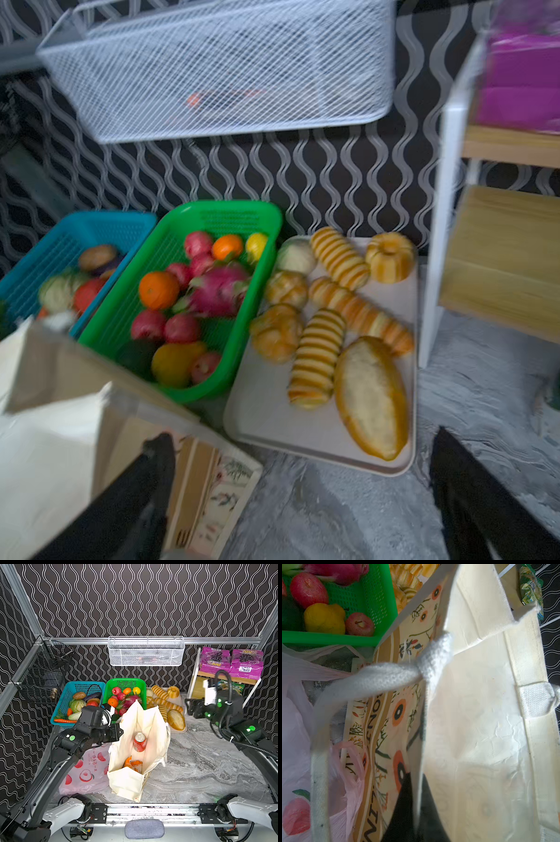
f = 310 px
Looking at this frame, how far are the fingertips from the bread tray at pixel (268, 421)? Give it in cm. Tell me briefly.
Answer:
Measured from the fingertips, the bread tray at pixel (268, 421) is 39.1 cm away.
